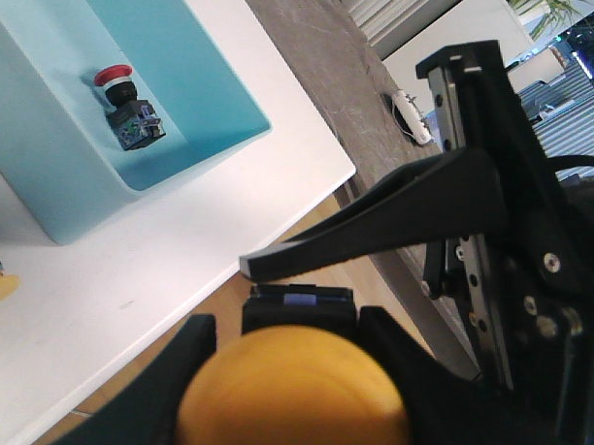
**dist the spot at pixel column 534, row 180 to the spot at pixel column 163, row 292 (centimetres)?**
About 35.0 centimetres.

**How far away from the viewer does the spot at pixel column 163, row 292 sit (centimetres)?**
About 42.5 centimetres.

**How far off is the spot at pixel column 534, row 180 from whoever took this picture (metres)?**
About 0.137 metres.

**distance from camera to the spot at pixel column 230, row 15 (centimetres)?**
About 83.4 centimetres.

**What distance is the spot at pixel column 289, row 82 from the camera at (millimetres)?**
About 887 millimetres.

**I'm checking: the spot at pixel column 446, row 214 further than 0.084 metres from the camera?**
Yes.

